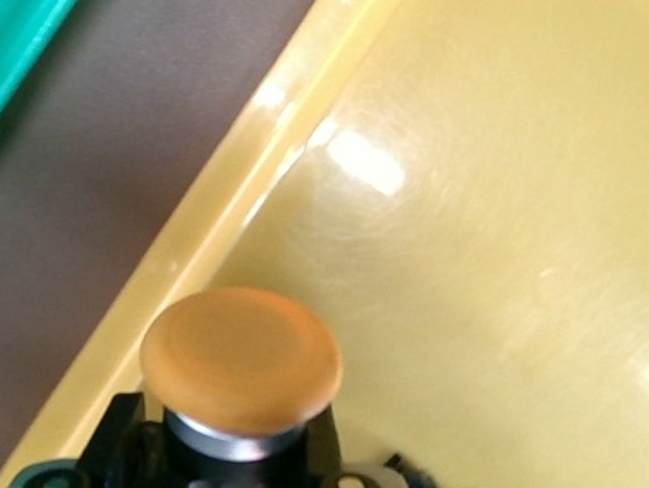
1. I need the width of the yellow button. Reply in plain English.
I'd put it at 4.1 cm.
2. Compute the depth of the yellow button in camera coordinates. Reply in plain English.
13.5 cm.
